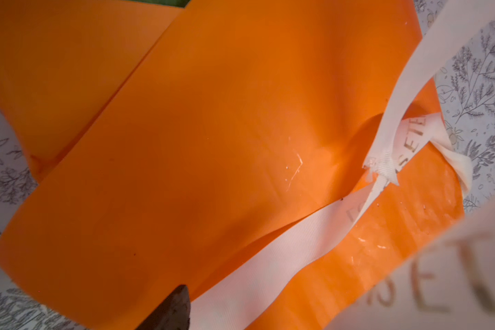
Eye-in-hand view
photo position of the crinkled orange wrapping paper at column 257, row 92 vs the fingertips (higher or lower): Higher.
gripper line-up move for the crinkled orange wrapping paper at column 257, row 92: Left 0.4 inches, up 2.5 inches.
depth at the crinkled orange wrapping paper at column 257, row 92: 4.9 inches.
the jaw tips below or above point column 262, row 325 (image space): Above.
